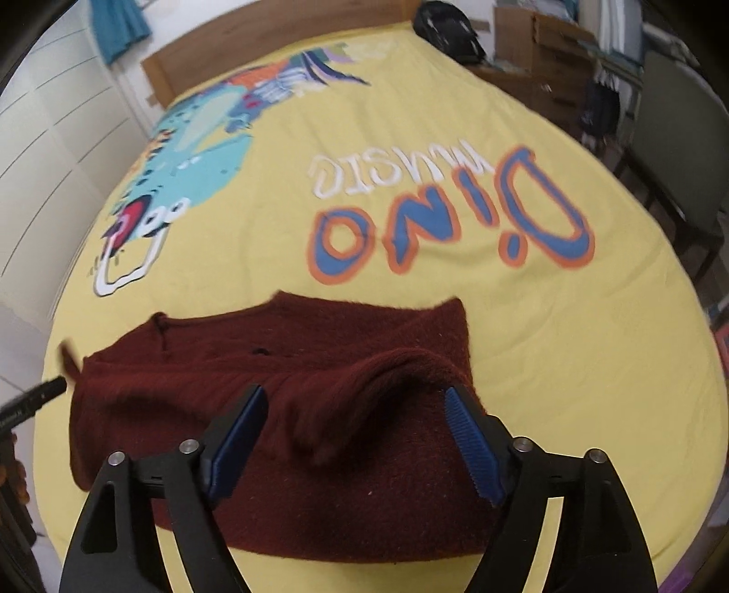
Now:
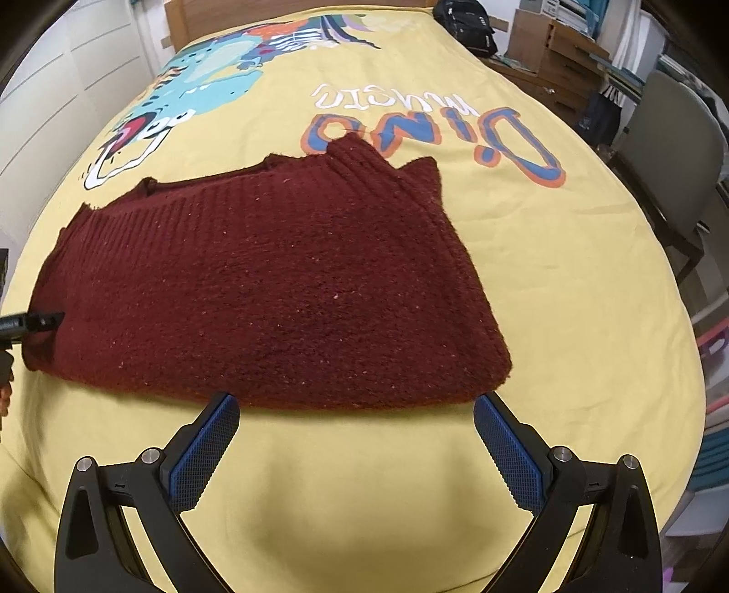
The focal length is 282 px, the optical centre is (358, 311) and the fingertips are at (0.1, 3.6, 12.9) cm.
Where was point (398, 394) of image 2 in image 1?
[432, 544]
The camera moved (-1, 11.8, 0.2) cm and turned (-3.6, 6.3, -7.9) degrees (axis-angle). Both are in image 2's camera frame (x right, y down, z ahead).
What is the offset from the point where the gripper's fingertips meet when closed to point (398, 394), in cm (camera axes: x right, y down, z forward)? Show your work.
Match in image 1: (432, 544)
Lens distortion: too large to triangulate
Estimated depth ≈ 16.3 cm
Right of the camera ≈ 2.4 cm
Down from the camera ≈ 5.0 cm
Offset = (right, down, depth) − fingertips = (2.4, 5.0, 16.3) − (0.1, 3.6, 12.9) = (2.3, 1.4, 3.4) cm
Between the fingers? no
